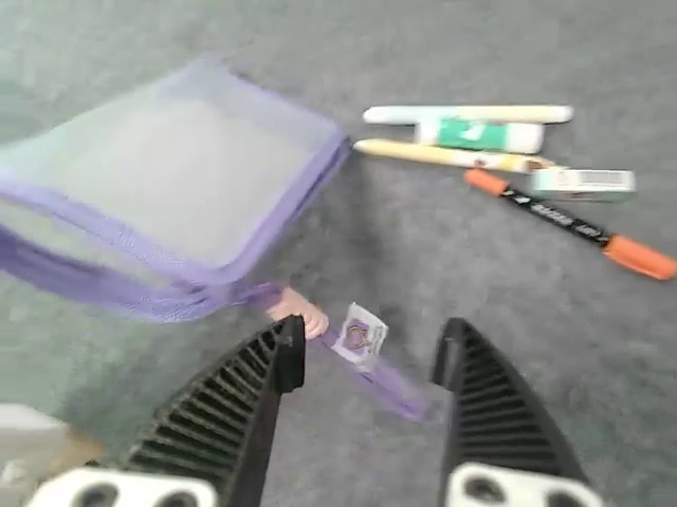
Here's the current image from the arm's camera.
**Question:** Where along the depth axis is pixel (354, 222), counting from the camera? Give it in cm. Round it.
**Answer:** 33cm.

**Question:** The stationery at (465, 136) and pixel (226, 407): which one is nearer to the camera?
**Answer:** Pixel (226, 407).

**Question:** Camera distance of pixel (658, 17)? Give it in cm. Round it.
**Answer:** 37cm.

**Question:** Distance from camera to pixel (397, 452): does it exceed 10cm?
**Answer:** Yes.

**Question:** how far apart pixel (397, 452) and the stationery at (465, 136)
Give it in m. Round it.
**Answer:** 0.21m.

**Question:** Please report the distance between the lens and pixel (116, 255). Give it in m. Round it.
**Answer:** 0.33m.

